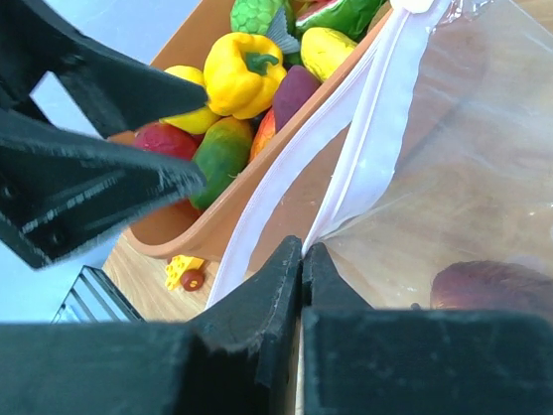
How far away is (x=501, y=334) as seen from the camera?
0.03 meters

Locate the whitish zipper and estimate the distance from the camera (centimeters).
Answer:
[369,109], 13.2 centimeters

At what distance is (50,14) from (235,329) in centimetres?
24.8

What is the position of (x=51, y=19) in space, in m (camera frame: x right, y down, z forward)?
(-0.125, -0.105, 0.248)

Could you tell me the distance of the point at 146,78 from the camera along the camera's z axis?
10.59 inches

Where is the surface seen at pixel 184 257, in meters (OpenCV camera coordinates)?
(-0.117, 0.064, 0.565)

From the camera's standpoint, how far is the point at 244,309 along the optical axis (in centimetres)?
8.7

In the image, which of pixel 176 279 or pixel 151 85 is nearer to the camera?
pixel 151 85

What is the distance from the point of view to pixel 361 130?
128 millimetres

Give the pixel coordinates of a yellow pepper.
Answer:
(243, 70)

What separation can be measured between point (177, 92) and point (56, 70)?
0.225 ft

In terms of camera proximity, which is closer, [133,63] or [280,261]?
[280,261]

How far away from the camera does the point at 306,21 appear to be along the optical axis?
419 millimetres

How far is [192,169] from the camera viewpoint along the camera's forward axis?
20.7cm

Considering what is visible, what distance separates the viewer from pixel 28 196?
7.67 inches

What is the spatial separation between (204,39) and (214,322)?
1.616 ft

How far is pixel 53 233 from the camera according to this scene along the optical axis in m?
0.20

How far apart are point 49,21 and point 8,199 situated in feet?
0.38

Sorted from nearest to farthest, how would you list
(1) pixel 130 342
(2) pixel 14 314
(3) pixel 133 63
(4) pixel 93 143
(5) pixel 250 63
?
(1) pixel 130 342 < (4) pixel 93 143 < (3) pixel 133 63 < (5) pixel 250 63 < (2) pixel 14 314
